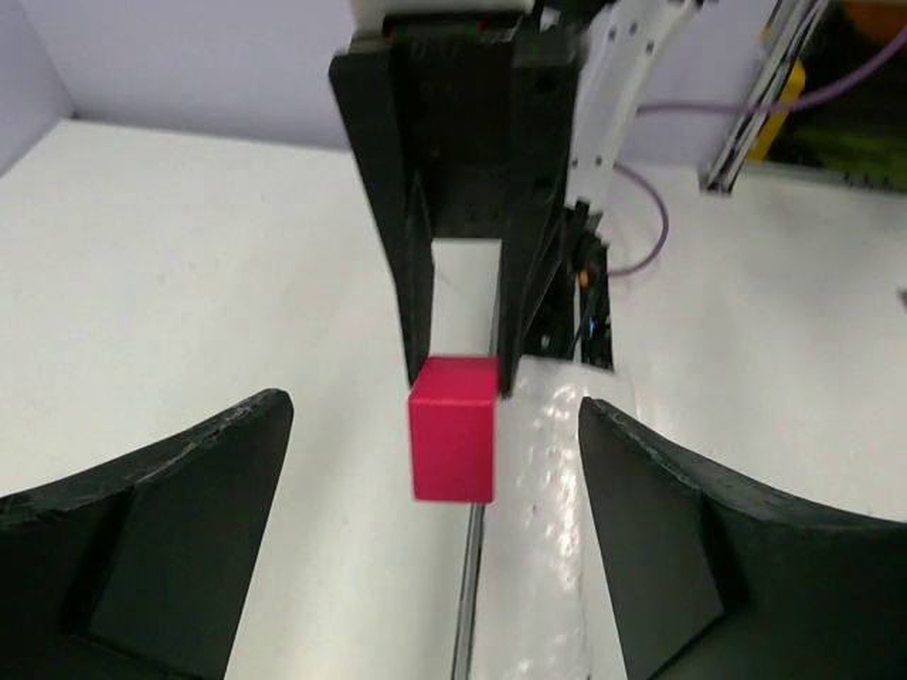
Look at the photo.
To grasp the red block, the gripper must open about 3 cm.
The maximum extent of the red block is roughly 5 cm.
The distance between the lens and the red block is 20 cm.
